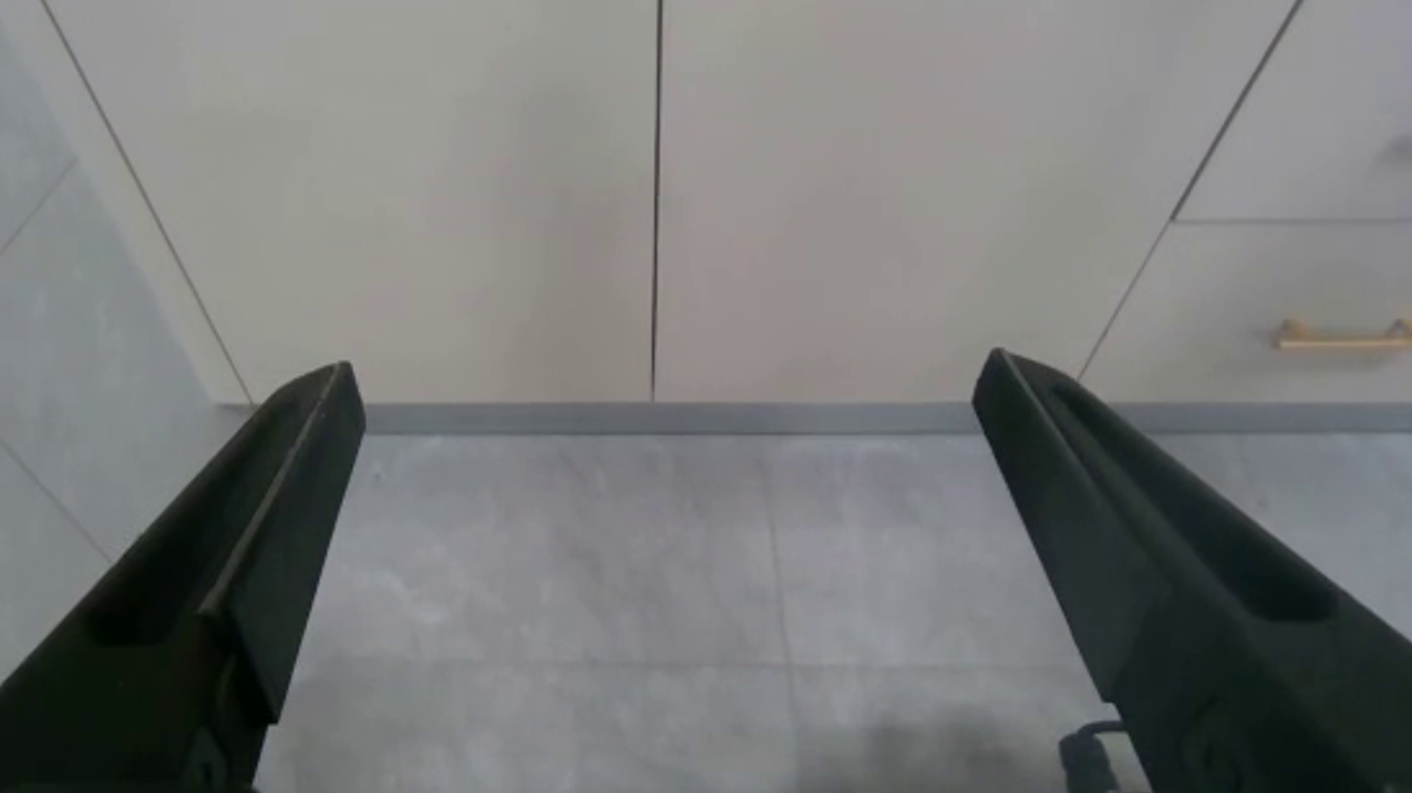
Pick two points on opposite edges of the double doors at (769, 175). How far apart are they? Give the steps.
Actual size ≈ 84.7 cm
Endpoints: (137, 175), (1189, 175)
Size in pixels = 1189 - 137 = 1052 px
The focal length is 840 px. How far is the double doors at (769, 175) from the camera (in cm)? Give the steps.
Depth = focal length · actual size / size in pixels = 840 · 84.7 / 1052 = 67.6 cm
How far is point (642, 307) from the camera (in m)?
0.784
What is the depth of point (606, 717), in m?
0.816
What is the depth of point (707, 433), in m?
1.027
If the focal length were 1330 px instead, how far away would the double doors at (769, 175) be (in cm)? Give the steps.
Depth = focal length · actual size / size in pixels = 1330 · 84.7 / 1052 = 107.1 cm
